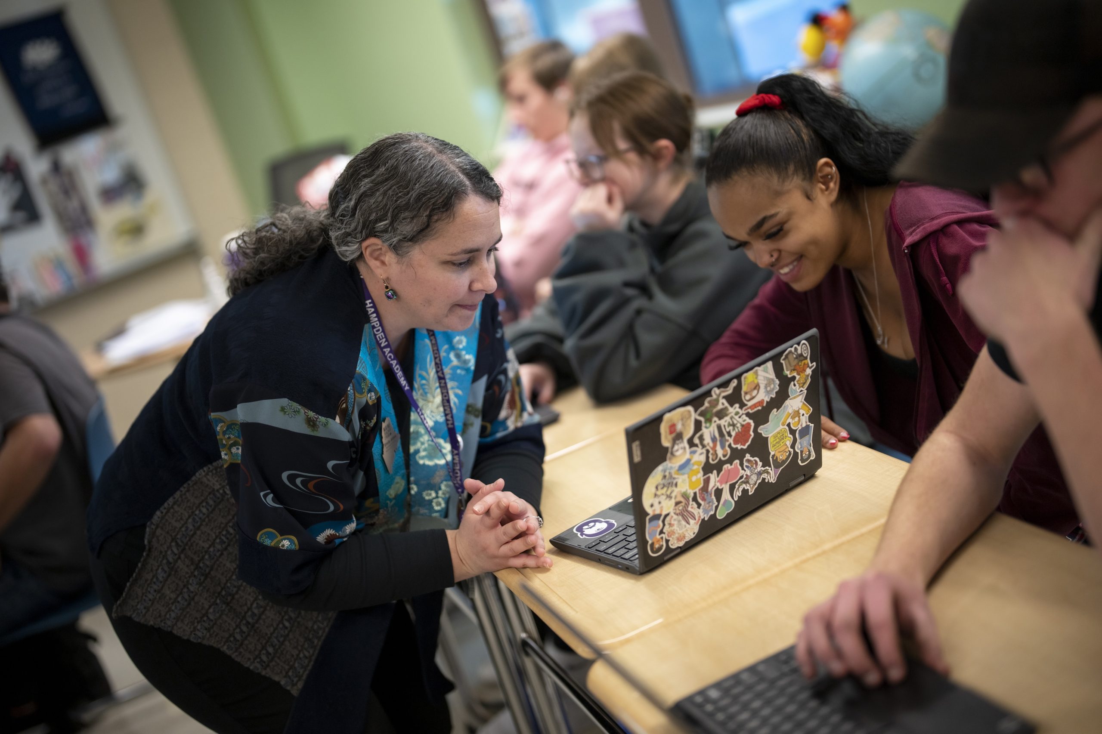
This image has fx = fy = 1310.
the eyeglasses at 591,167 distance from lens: 2.49 metres
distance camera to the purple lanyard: 1.94 metres
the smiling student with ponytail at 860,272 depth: 2.01 metres
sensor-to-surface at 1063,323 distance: 1.35 metres
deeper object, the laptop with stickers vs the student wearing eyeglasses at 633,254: the student wearing eyeglasses
